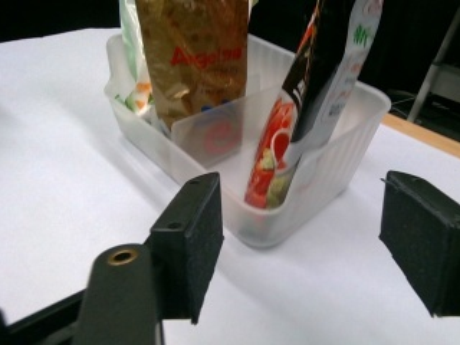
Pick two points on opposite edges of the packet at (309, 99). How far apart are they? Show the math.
Actual size ≈ 3.7 cm
Edge pixels: (282, 88), (340, 113)
Size in pixels = sqrt((340 - 282)^2 + (113 - 88)^2) = 63 px
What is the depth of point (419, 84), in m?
1.909
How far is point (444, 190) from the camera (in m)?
0.314
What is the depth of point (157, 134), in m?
0.251
